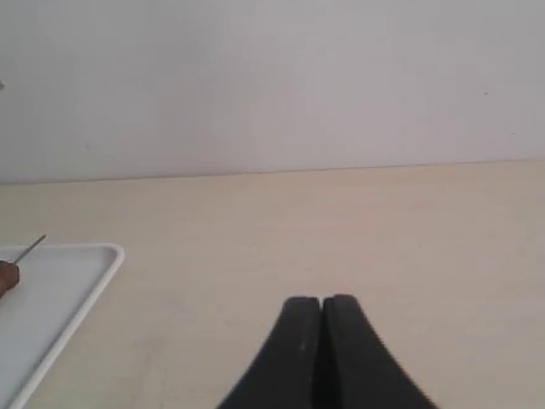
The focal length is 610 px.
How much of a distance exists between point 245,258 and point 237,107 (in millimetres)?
199

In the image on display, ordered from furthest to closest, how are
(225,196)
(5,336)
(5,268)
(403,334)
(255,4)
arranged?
(225,196)
(255,4)
(5,268)
(5,336)
(403,334)

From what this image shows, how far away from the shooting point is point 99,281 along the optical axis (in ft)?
1.776

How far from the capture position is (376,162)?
2.255 ft

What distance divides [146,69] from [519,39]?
38.8cm

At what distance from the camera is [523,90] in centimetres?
62.3

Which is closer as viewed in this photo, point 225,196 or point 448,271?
point 448,271

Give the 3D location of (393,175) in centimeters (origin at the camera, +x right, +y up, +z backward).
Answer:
(13.2, 3.2, -66.5)

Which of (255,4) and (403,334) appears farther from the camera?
(255,4)

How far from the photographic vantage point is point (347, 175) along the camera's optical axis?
67.7 centimetres

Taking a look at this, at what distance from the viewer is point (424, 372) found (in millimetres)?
401

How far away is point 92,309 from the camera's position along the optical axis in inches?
19.94

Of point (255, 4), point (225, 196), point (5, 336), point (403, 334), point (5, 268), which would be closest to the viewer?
point (403, 334)

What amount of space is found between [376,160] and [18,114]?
15.91 inches

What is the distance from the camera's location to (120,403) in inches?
16.22

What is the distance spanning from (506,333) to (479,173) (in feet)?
0.856

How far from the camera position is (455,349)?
0.415 meters

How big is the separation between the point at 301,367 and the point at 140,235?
53.4 centimetres

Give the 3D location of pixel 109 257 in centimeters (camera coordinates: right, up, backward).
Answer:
(-14.7, -4.7, -57.3)

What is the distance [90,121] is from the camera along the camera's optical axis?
2.307 ft

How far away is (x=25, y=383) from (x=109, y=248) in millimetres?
164

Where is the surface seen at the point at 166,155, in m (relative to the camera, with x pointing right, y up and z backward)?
(-0.121, 0.057, -0.715)
